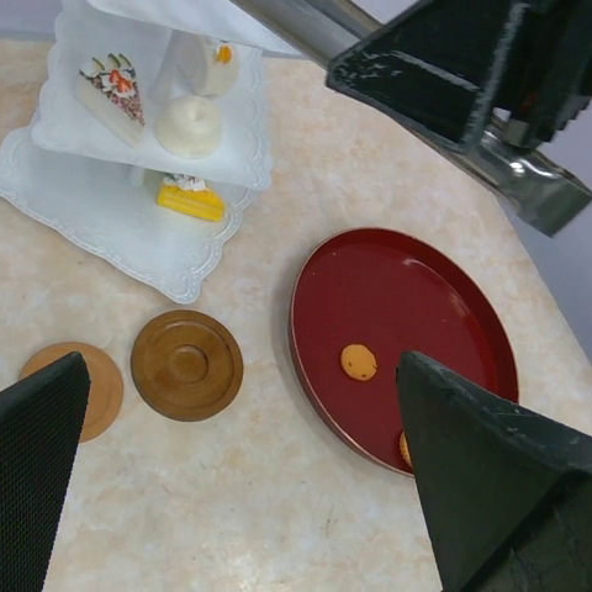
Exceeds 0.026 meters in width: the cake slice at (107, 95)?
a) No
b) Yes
b) Yes

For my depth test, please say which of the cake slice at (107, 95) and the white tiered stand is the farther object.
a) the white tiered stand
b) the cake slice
a) the white tiered stand

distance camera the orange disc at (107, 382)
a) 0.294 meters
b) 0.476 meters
b) 0.476 meters

